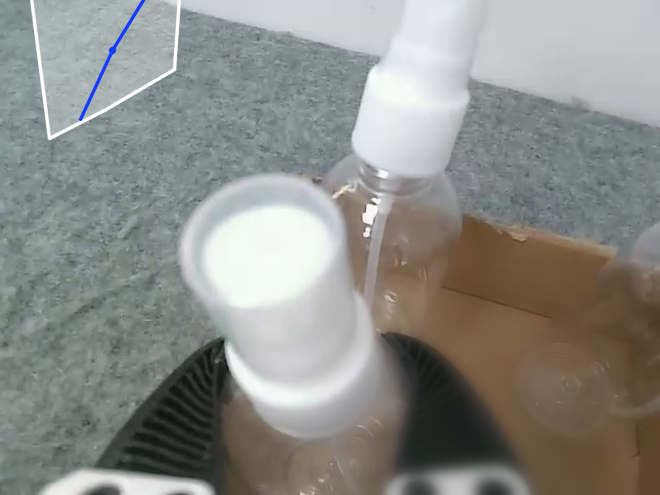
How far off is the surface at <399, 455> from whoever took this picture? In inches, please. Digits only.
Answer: 3.5
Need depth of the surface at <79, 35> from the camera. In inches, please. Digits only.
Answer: 16.3
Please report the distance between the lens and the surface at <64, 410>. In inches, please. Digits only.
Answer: 9.4
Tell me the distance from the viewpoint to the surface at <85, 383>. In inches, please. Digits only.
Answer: 9.7
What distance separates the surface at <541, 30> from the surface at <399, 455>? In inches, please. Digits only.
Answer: 15.1
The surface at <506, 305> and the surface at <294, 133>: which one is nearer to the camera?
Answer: surface at <506, 305>
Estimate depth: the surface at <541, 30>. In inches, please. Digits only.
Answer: 14.6
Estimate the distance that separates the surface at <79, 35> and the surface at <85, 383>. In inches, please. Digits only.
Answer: 12.7
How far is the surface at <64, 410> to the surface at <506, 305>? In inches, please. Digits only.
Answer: 10.2
